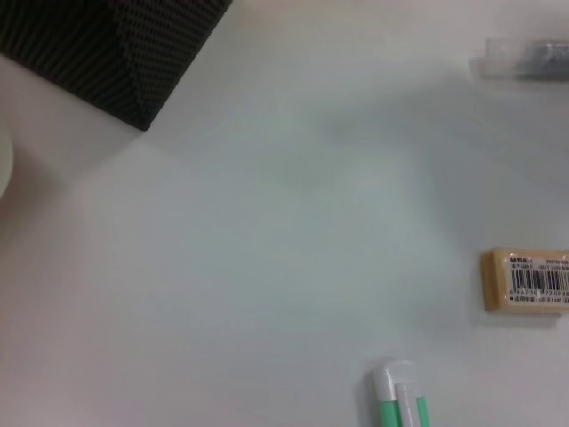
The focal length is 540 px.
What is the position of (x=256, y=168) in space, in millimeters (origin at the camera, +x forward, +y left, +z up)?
(206, 9, 18)

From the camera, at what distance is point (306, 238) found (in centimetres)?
20.1

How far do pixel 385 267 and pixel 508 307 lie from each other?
44 mm

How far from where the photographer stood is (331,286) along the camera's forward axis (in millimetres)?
197

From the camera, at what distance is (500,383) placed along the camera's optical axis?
19.5 cm

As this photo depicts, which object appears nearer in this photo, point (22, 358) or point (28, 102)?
point (22, 358)

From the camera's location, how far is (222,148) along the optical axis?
0.680 ft

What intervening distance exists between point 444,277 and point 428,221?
2.2 centimetres

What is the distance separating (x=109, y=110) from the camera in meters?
0.20

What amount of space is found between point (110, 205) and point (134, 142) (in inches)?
1.00

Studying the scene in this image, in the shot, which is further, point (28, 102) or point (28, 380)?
point (28, 102)

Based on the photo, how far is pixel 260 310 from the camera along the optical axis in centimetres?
19.3

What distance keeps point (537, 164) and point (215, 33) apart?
0.14 meters

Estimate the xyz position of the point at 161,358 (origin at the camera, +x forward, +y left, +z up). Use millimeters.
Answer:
(185, 40, -48)

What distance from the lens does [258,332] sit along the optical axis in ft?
0.63

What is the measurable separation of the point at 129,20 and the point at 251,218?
81 mm

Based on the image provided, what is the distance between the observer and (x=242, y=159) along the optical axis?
0.678 ft

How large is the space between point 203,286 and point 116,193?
0.05 m

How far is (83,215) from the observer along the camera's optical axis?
195 millimetres

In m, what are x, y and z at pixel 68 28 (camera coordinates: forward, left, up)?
(0.158, 0.061, 0.054)

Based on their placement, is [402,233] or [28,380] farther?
[402,233]
